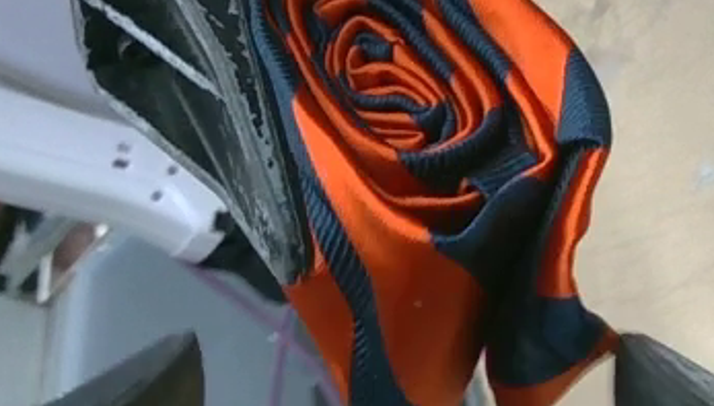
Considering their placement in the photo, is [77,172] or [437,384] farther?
[77,172]

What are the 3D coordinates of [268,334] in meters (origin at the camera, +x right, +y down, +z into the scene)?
(-0.070, 0.104, 0.738)

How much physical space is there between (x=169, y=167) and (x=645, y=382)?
43.6cm

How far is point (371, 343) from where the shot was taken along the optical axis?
0.156 m

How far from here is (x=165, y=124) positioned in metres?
0.199

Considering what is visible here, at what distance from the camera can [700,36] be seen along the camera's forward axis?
50.1 cm

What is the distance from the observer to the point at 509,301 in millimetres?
151

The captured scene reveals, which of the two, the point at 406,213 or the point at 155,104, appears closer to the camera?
the point at 406,213

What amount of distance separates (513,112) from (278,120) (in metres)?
0.042

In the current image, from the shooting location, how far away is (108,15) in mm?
194

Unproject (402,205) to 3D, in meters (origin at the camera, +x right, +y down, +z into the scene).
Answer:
(0.008, 0.000, 0.148)

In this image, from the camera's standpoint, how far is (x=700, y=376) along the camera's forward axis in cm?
11.2

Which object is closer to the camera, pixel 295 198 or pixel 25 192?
pixel 295 198

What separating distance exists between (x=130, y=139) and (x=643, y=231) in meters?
0.296

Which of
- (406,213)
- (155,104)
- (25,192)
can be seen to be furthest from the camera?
(25,192)

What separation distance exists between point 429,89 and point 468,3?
0.017 metres

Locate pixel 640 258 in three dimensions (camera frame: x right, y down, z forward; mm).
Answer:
(156, 30, 487)

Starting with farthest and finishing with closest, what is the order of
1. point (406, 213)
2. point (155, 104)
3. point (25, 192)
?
point (25, 192), point (155, 104), point (406, 213)

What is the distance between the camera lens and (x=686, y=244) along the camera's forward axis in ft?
1.533

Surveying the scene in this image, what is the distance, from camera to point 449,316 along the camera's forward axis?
15.2 cm

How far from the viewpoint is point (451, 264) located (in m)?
0.147

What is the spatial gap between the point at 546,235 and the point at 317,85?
0.153ft
